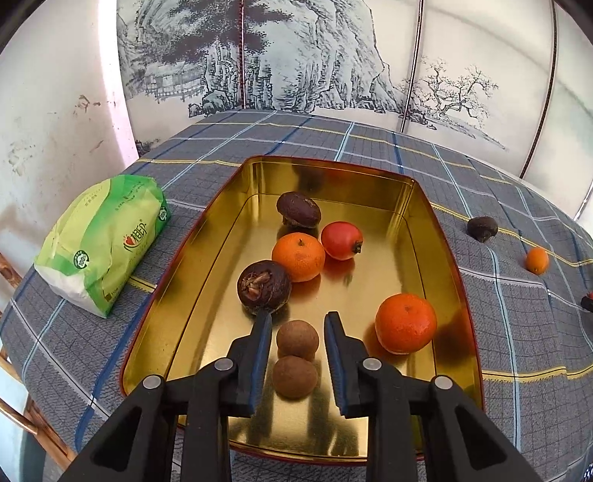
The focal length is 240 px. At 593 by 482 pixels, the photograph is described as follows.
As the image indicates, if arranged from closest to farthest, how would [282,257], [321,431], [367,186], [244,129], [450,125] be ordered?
[321,431]
[282,257]
[367,186]
[244,129]
[450,125]

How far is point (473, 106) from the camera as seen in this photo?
19.58 inches

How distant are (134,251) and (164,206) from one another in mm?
68

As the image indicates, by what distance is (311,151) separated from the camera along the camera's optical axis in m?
0.374

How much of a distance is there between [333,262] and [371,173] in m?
0.101

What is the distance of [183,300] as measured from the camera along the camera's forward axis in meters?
0.141

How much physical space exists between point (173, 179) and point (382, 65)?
619mm

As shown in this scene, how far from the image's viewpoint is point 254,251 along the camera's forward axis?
20.3cm

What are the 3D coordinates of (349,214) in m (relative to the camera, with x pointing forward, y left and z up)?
(0.244, -0.055, 0.027)

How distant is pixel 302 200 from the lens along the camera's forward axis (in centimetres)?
20.8

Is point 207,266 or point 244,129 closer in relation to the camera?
point 207,266

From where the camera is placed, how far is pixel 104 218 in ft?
0.501

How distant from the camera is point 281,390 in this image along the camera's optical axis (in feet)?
0.362

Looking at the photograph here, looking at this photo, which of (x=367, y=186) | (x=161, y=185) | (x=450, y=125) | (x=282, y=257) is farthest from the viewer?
(x=450, y=125)

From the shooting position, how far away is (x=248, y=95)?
0.631 metres

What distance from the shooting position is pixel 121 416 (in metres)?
0.039

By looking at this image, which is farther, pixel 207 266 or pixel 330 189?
pixel 330 189

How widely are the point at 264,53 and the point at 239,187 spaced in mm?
582

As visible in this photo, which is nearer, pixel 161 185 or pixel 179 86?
pixel 161 185

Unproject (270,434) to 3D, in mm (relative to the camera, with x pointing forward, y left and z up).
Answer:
(102, 15, -107)

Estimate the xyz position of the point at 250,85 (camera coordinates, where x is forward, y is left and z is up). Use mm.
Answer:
(607, 138, 471)

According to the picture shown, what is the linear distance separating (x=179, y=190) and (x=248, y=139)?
0.191m
